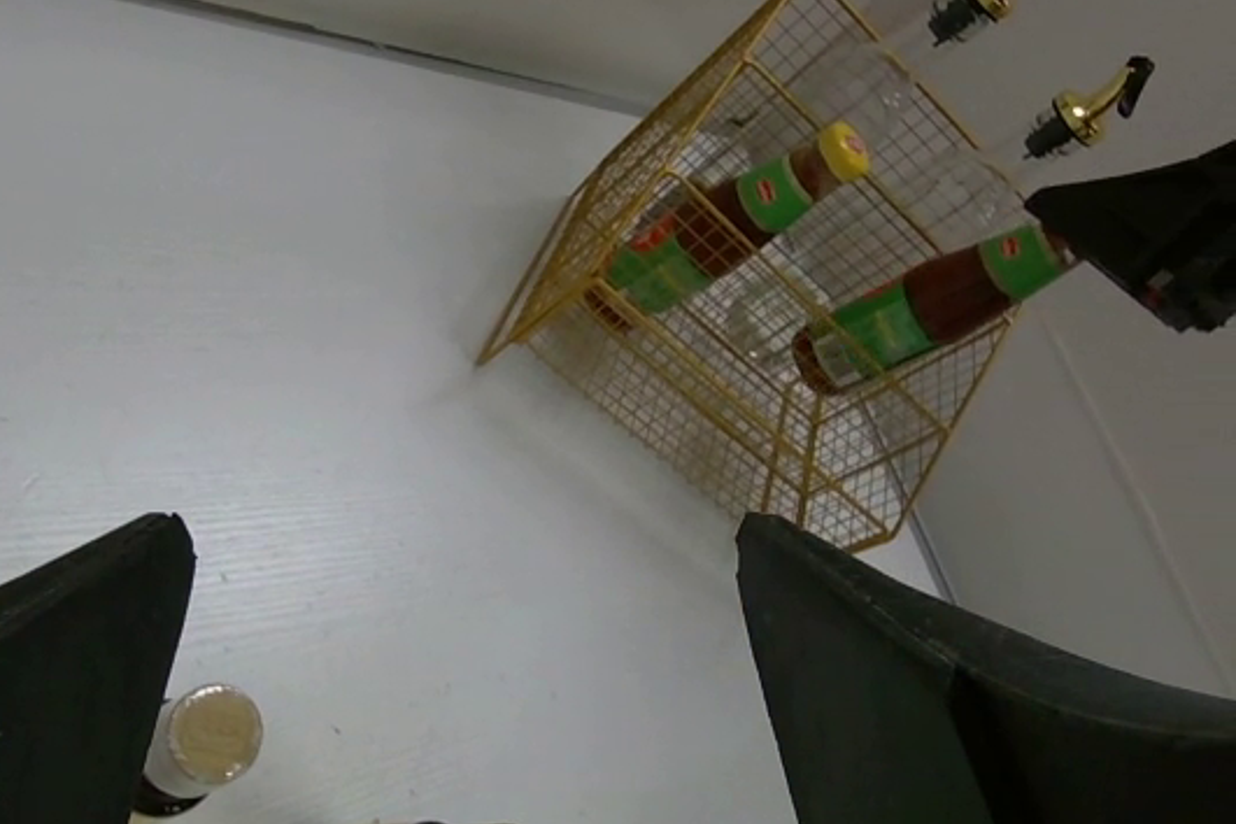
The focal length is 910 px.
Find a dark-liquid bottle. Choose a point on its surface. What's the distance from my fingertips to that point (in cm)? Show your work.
Where the fingertips would meet: at (462, 531), depth ≈ 14.9 cm
Dark-liquid bottle: at (948, 296), depth ≈ 53.1 cm
Forward = object depth - fingertip depth = 53.1 - 14.9 = 38.2 cm
Right of the fingertips ≈ 27.0 cm
Down from the fingertips ≈ -9.6 cm
Distance = sqrt(forward^2 + right^2 + down^2) = sqrt(38.2^2 + 27.0^2 + (-9.6)^2) = 47.8 cm
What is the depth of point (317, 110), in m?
0.598
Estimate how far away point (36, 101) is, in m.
0.480
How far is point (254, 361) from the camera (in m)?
0.491
